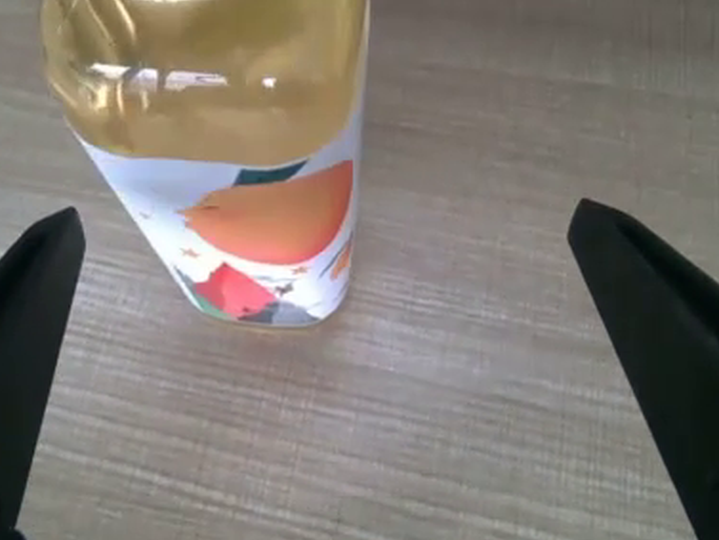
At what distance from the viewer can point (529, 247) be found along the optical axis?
233mm

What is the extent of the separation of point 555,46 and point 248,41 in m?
0.198

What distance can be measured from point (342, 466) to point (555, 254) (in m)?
0.106

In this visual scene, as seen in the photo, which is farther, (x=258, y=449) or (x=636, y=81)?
(x=636, y=81)

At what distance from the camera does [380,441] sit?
202mm

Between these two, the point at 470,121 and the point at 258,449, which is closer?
the point at 258,449

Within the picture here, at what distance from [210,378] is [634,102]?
0.637 ft

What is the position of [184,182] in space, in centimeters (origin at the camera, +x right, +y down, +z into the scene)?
(-3.5, -1.7, 11.9)

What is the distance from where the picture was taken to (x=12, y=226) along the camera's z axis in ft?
0.724

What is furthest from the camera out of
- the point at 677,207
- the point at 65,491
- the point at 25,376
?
the point at 677,207

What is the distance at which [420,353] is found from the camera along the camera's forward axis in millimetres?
215

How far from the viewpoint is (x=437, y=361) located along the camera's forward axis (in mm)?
214

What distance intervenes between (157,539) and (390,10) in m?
0.226

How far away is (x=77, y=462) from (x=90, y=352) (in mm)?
37

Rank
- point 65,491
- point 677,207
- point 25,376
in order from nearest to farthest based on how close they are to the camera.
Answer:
point 25,376, point 65,491, point 677,207

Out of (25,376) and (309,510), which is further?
(309,510)

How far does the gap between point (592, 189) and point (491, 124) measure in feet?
0.147

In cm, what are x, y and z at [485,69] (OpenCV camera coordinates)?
(5.0, -8.2, 26.1)

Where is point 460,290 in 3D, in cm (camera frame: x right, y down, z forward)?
(3.4, 0.7, 22.6)

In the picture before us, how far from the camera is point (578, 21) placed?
0.891 feet

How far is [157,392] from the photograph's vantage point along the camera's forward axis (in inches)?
7.95

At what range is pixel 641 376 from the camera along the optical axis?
105 mm

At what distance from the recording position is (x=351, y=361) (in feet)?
0.695
